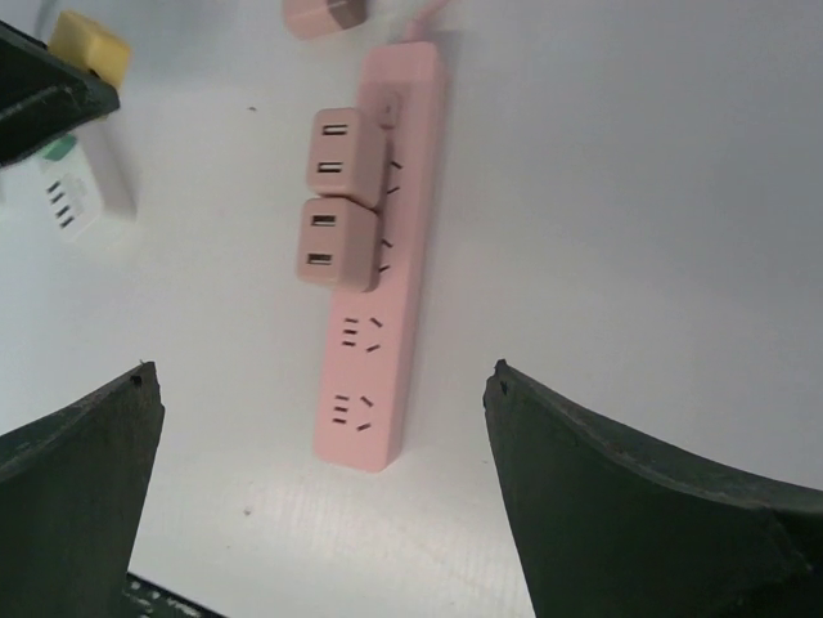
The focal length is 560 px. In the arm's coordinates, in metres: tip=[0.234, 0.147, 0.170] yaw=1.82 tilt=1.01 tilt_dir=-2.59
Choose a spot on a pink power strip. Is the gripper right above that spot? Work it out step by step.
Pink power strip: at (403, 83)
Where the gripper would land: (458, 353)
Error right in the image ~ -0.022 m
Error up in the image ~ 0.145 m
Image right, in the arm's axes = (cos(yaw), sin(yaw)) = (cos(1.82), sin(1.82)) = (-0.247, 0.969)
Image up, in the arm's axes = (-sin(yaw), cos(yaw)) = (-0.969, -0.247)
Move = error right * image right + error up * image up = -0.022 * (-0.247, 0.969) + 0.145 * (-0.969, -0.247) = (-0.135, -0.057) m
Goal = tip + move = (0.234, 0.147) + (-0.135, -0.057) = (0.099, 0.090) m
Length of the move = sqrt((-0.135)**2 + (-0.057)**2) = 0.147 m
Lined up (within 0.02 m)? 0.147 >= 0.02, so no
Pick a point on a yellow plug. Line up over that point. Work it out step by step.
Yellow plug: at (85, 44)
Where the gripper would land: (458, 353)
Error right in the image ~ -0.168 m
Error up in the image ~ 0.162 m
Image right, in the arm's axes = (cos(yaw), sin(yaw)) = (cos(1.82), sin(1.82)) = (-0.247, 0.969)
Image up, in the arm's axes = (-sin(yaw), cos(yaw)) = (-0.969, -0.247)
Move = error right * image right + error up * image up = -0.168 * (-0.247, 0.969) + 0.162 * (-0.969, -0.247) = (-0.115, -0.203) m
Goal = tip + move = (0.234, 0.147) + (-0.115, -0.203) = (0.119, -0.056) m
Length of the move = sqrt((-0.115)**2 + (-0.203)**2) = 0.233 m
Lined up before the move (within 0.02 m)? 0.233 >= 0.02, so no
